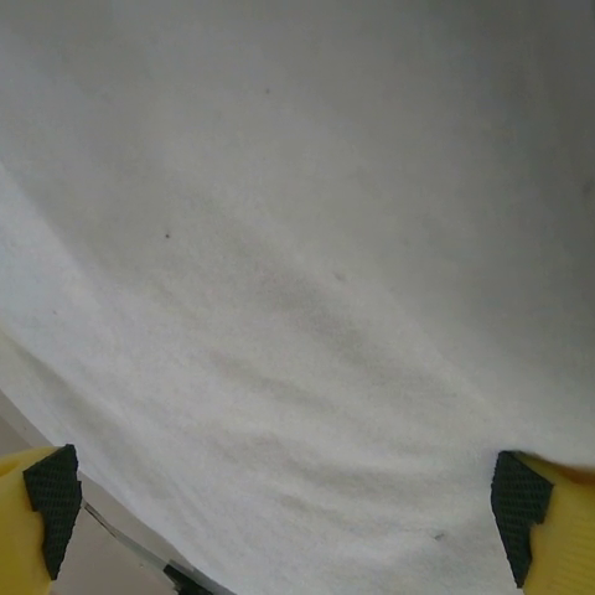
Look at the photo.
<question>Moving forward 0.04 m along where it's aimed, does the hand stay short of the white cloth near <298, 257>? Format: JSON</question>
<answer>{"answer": false}</answer>
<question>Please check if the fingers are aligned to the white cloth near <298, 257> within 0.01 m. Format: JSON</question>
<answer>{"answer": false}</answer>
